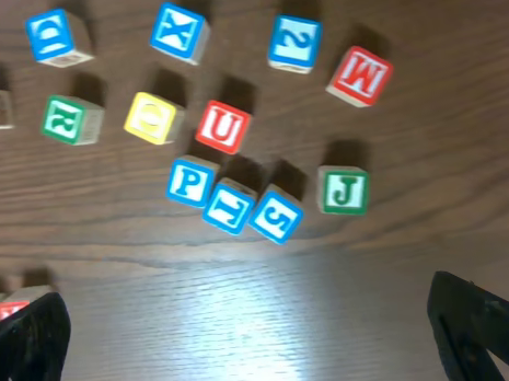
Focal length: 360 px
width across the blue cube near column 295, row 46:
3.1 cm
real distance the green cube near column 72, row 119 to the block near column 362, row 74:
20.6 cm
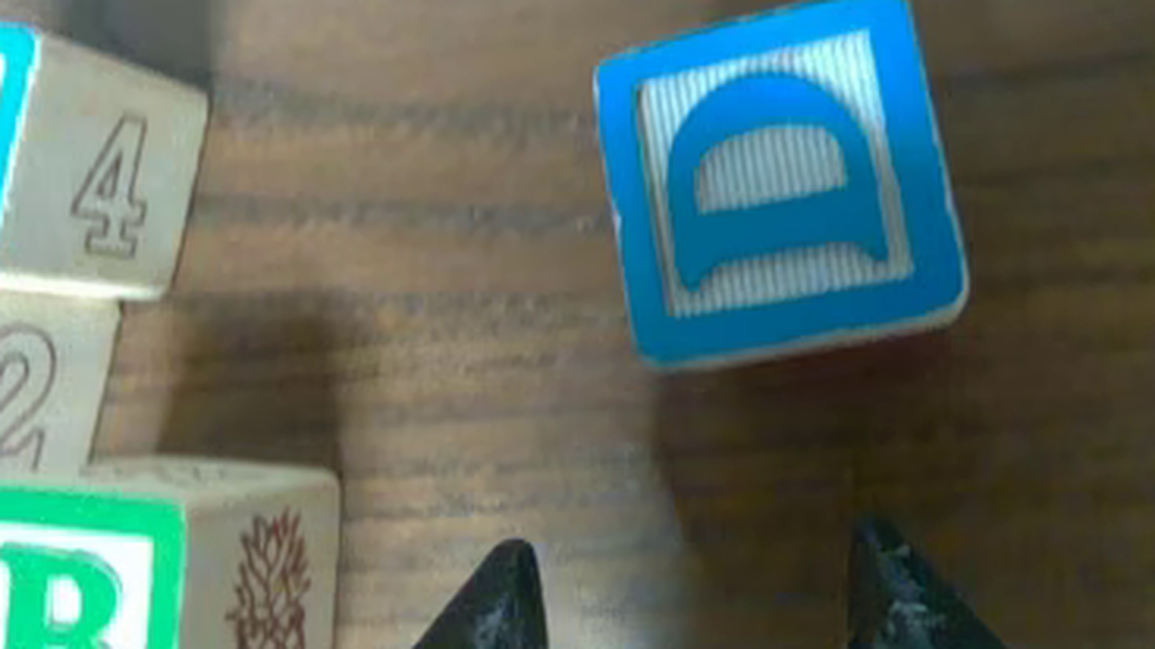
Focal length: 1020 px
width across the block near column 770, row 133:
3.0 cm
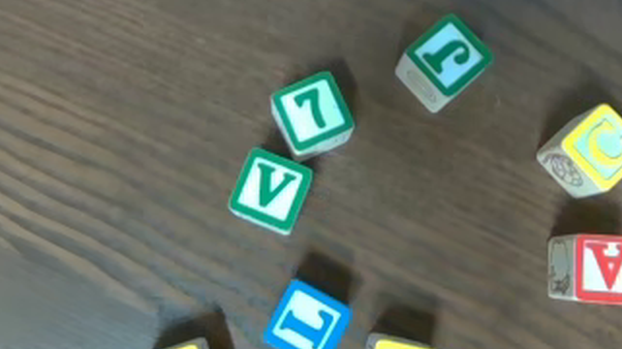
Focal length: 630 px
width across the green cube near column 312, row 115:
3.1 cm
